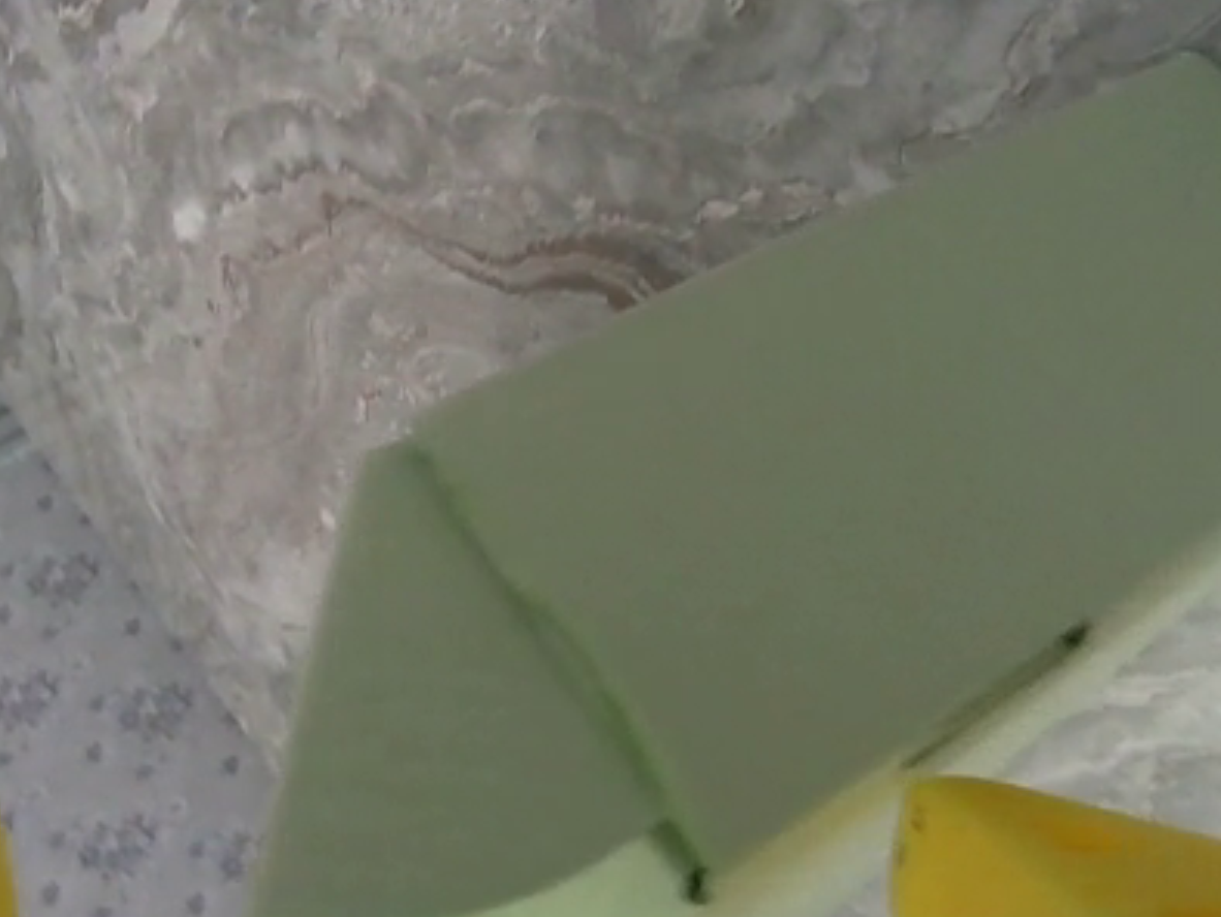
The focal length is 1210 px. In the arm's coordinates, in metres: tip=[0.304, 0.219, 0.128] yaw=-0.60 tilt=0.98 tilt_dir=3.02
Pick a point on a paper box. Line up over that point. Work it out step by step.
Paper box: pixel (903, 419)
Where the gripper would land: (1218, 245)
Gap right in the image: about 0.001 m
Gap up in the image: about 0.019 m, ignoring height (the point only appears below the landing spot because of the viewpoint)
Image right, in the arm's axes = (cos(yaw), sin(yaw)) = (cos(-0.60), sin(-0.60)) = (0.825, -0.565)
Image up, in the arm's axes = (-sin(yaw), cos(yaw)) = (0.565, 0.825)
Move = gap right * image right + gap up * image up = 0.001 * (0.825, -0.565) + 0.019 * (0.565, 0.825) = (0.012, 0.015) m
Goal = tip + move = (0.304, 0.219) + (0.012, 0.015) = (0.316, 0.234) m
Distance to move = sqrt(0.012^2 + 0.015^2) = 0.019 m
Already lined up (within 0.02 m)? 0.019 < 0.02, so yes
